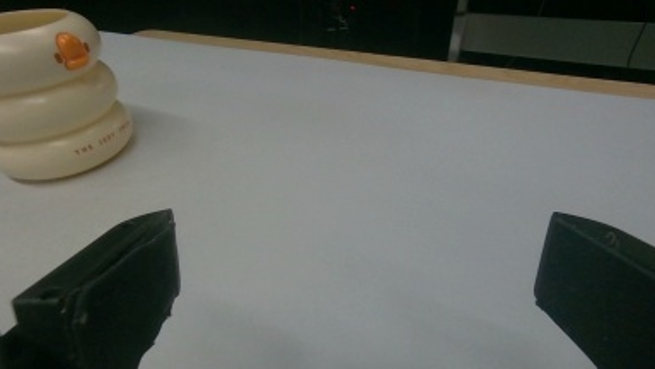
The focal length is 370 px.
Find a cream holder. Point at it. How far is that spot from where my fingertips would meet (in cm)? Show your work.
Where the fingertips would meet: pixel (347, 226), depth ≈ 11.2 cm
Cream holder: pixel (26, 117), depth ≈ 23.7 cm
Forward = object depth - fingertip depth = 23.7 - 11.2 = 12.5 cm
Right of the fingertips ≈ -19.7 cm
Down from the fingertips ≈ -6.3 cm
Distance = sqrt(forward^2 + right^2 + down^2) = sqrt(12.5^2 + (-19.7)^2 + (-6.3)^2) = 24.2 cm
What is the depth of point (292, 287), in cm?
18.9
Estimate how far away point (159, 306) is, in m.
0.077
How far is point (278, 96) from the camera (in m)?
0.375
